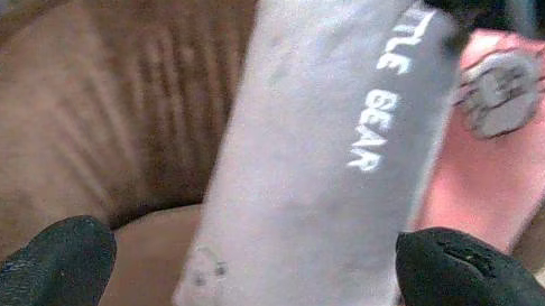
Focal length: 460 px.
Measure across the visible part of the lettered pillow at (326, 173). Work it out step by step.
Actual size ≈ 21.2 cm
Edge pixels: (221, 148), (422, 196)
Size in pixels = √((422 - 221)² + (196 - 148)²) = 207 px
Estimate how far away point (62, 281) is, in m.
0.073
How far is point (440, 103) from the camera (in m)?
0.384
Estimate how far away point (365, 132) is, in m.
0.397
